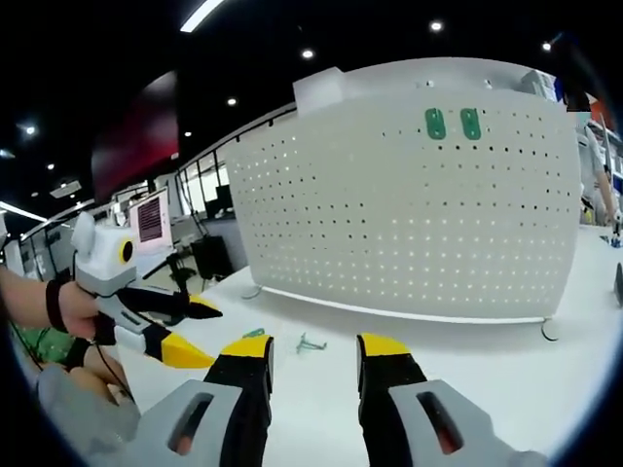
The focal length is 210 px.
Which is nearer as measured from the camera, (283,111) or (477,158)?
(477,158)

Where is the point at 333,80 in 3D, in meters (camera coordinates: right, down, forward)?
(0.247, -2.122, 2.111)

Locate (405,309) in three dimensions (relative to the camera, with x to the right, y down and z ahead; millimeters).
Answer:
(162, 124, 328)

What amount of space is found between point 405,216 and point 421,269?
9.0 centimetres

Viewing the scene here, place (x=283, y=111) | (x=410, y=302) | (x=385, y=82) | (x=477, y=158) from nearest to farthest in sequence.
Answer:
(x=477, y=158), (x=410, y=302), (x=385, y=82), (x=283, y=111)

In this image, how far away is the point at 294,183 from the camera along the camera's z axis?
36.2 cm

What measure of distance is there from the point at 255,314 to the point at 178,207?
20.544 feet

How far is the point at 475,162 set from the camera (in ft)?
0.647

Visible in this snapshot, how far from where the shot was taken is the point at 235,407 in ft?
0.142

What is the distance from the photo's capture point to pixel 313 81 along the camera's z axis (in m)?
2.231

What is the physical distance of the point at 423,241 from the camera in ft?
0.906

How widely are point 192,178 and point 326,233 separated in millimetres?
6320

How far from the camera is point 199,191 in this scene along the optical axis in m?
5.091

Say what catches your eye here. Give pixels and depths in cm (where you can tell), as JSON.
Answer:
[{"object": "monitor", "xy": [154, 222], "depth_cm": 62.7}, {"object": "person", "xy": [596, 146]}, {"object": "loose hook", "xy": [309, 344], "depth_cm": 31.5}, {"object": "mounted hooks", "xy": [471, 124], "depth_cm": 17.9}]

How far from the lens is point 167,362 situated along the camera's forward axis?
11.6 centimetres

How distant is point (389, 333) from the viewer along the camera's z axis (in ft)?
1.000

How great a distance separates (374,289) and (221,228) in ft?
8.014

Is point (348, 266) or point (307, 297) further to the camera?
point (307, 297)
